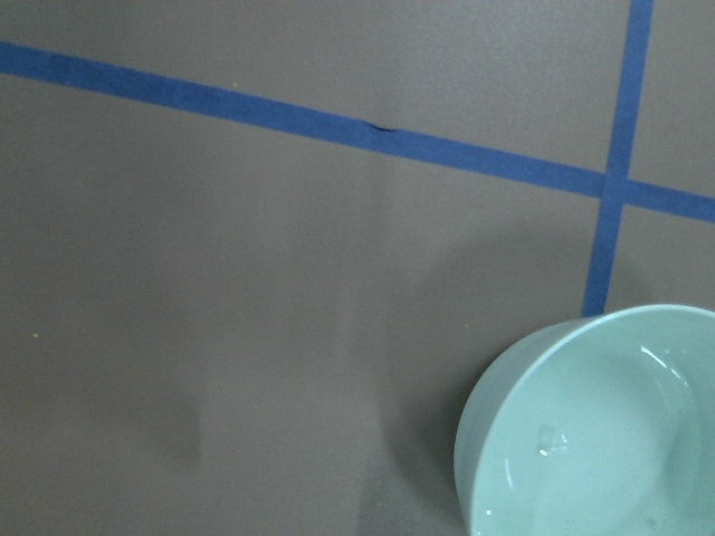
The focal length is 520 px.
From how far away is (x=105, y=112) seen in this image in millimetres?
171

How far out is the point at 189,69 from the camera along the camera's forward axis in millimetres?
174

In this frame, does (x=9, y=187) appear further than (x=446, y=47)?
No

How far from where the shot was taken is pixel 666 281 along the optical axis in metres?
0.205

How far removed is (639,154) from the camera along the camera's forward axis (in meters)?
0.201

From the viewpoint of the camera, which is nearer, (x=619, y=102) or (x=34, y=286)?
(x=34, y=286)

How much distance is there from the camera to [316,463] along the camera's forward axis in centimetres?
18.6

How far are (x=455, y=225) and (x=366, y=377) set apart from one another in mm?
64

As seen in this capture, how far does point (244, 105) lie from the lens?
177mm

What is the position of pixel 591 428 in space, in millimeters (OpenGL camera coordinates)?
(90, -61, -199)

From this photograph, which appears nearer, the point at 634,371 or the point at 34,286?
the point at 34,286

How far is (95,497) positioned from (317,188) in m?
0.129

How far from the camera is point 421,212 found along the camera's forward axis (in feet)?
0.618

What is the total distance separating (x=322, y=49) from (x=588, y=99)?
0.335 feet

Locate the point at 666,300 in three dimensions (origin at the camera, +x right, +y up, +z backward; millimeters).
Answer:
(123, -12, -205)

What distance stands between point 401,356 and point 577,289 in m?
0.073

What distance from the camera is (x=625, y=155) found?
20.0 centimetres

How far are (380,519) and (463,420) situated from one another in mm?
48

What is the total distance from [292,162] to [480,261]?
0.255 feet

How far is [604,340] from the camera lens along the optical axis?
0.192 meters

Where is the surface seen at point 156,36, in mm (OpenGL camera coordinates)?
(-67, 78, -172)
